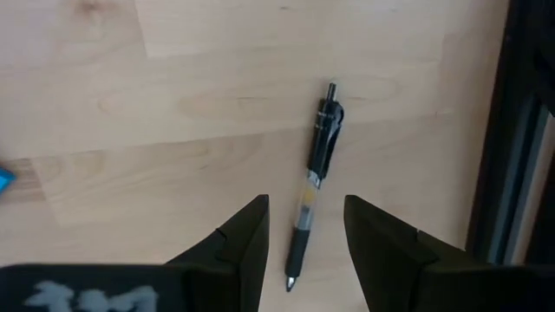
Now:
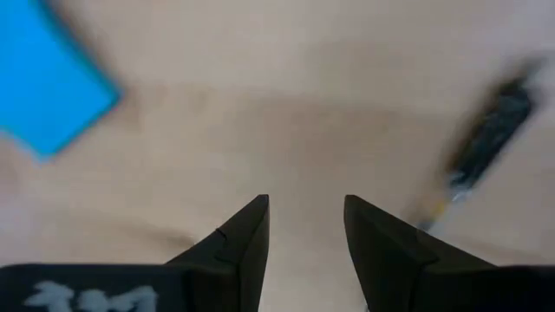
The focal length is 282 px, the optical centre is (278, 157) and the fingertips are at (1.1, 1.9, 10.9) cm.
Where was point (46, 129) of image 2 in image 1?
out of view
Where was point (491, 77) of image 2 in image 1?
[312, 98]
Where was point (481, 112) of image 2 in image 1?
[312, 123]
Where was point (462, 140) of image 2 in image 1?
[309, 143]
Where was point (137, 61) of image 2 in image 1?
[21, 143]
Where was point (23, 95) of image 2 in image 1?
out of view
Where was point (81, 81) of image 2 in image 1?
out of view
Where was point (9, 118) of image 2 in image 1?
out of view
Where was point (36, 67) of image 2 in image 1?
out of view
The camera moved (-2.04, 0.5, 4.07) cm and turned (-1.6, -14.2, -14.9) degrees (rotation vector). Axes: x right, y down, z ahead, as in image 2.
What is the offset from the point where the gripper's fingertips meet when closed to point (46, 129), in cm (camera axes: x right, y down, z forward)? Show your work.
In image 1: out of view, so can't triangulate
Depth by eye ≈ 17.3 cm
Right of the camera ≈ -14.4 cm
Down from the camera ≈ -1.7 cm
Offset = (right, down, depth) - fingertips = (-14.4, -1.7, 17.3) - (1.1, 1.9, 10.9) = (-15.5, -3.6, 6.4) cm
Between the fingers? no
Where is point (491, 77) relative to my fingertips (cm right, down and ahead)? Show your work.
In image 1: (312, 98)
Lens distortion: small
Without the rotation = (312, 98) rotated by (1.6, 14.2, 14.9) degrees = (403, 106)
Shift in x = 403 - 491 = -88 px
Pixels from centre = 403 - 278 = 125 px
Depth = (focal length · move right - pixels from centre · move ahead) / shift = (282 · (-2.04) - 125 · 4.07) / (-88) = (-575.28 - 508.75) / (-88) = -1084.03 / (-88) = 12.3 cm
Right of the camera = (x - centre x) · depth / focal length = (491 - 278) · 12.3 / 282 = 9.3 cm
Down from the camera = (y - centre y) · depth / focal length = (77 - 157) · 12.3 / 282 = -3.5 cm
Offset = (right, down, depth) - fingertips = (9.3, -3.5, 12.3) - (1.1, 1.9, 10.9) = (8.2, -5.4, 1.4) cm
Between the fingers? no
